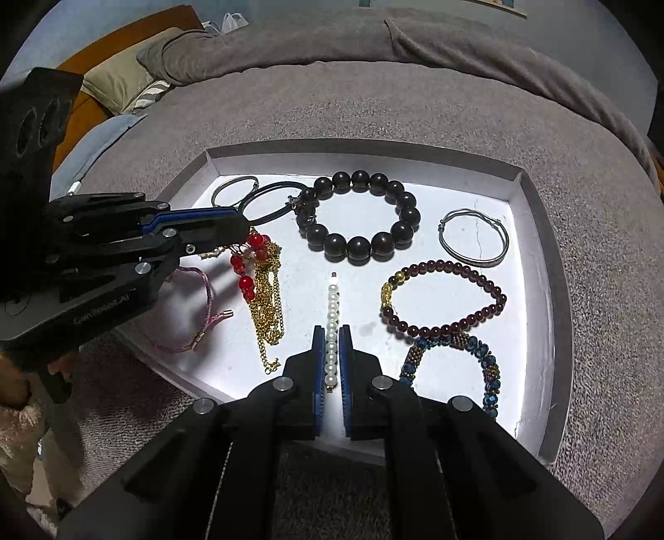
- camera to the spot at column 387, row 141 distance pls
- 17.1 cm.
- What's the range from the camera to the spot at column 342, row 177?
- 18.9 cm.
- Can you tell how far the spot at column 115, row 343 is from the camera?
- 14.7 cm.
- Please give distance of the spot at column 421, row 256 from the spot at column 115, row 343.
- 23.9 cm.
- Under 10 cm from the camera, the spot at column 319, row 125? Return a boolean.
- False
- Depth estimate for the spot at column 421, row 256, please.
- 15.2 cm.
